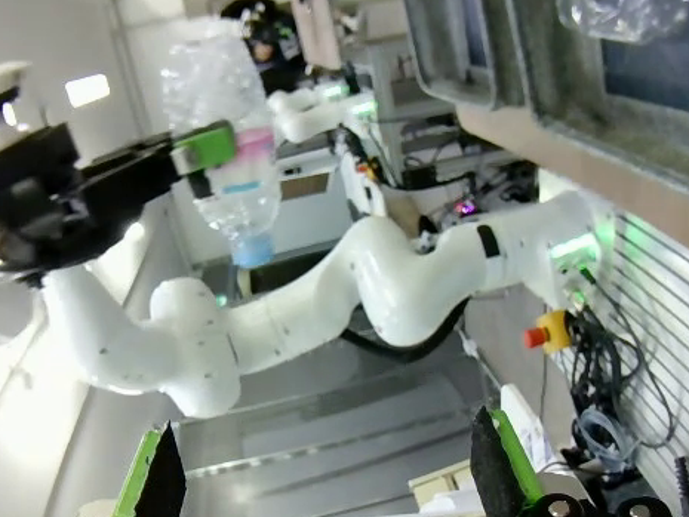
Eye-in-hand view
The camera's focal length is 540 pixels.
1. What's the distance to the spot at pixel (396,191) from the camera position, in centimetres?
247.7
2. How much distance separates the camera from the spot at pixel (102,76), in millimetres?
4170
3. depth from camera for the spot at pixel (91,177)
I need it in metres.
0.347
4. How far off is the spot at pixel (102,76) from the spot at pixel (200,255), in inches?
80.0
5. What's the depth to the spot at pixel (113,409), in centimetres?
289.7
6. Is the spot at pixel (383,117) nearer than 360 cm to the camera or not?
Yes
